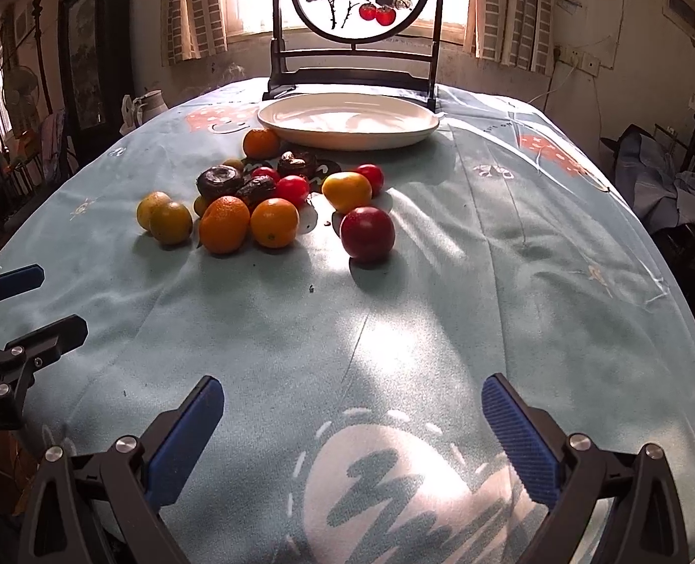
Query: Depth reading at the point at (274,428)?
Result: About 0.131 meters.
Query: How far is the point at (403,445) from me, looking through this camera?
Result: About 0.126 meters.
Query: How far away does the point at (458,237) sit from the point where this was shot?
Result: About 0.242 meters.
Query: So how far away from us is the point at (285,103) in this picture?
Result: About 0.440 meters.
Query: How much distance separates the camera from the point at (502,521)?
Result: About 0.094 meters.
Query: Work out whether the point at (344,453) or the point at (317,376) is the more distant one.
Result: The point at (317,376).
